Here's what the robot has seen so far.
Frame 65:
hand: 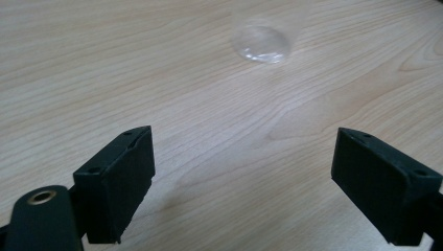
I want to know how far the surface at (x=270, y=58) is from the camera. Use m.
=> 0.173 m
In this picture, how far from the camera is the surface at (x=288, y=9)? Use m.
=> 0.210 m
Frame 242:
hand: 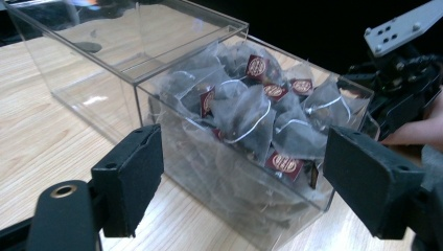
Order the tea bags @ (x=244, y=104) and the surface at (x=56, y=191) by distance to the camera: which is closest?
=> the surface at (x=56, y=191)
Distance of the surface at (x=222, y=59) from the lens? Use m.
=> 0.207 m
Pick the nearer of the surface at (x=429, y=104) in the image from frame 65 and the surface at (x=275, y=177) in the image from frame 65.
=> the surface at (x=275, y=177) in the image from frame 65
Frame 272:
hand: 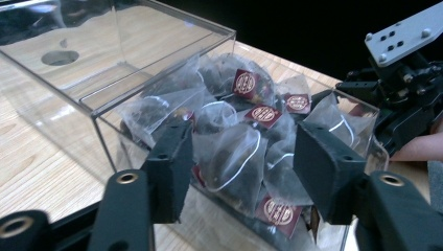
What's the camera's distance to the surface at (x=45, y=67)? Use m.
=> 0.260 m
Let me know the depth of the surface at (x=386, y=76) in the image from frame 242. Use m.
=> 0.243 m
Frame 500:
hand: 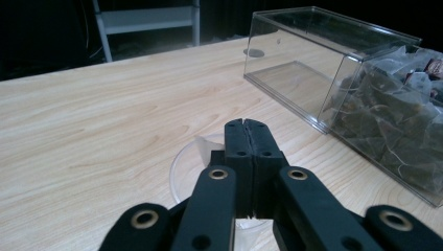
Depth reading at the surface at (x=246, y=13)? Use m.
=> 2.213 m
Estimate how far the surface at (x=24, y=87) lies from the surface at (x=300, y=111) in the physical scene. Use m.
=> 0.419 m
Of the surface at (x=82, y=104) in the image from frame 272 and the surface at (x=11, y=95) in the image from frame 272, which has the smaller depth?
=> the surface at (x=82, y=104) in the image from frame 272
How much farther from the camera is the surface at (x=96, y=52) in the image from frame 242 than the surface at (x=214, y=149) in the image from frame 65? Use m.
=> 0.184 m
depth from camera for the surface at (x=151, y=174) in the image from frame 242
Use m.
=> 0.089 m
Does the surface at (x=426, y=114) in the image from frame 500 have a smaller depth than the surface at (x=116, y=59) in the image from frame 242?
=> yes
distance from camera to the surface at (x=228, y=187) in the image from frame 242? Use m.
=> 0.168 m
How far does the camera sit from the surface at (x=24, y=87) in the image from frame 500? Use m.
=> 0.343 m
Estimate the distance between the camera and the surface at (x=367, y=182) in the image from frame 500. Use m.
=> 0.255 m
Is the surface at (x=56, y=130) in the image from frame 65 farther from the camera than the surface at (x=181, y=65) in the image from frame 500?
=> no
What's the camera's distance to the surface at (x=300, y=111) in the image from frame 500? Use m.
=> 0.336 m
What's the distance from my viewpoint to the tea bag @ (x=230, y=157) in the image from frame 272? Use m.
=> 0.119 m
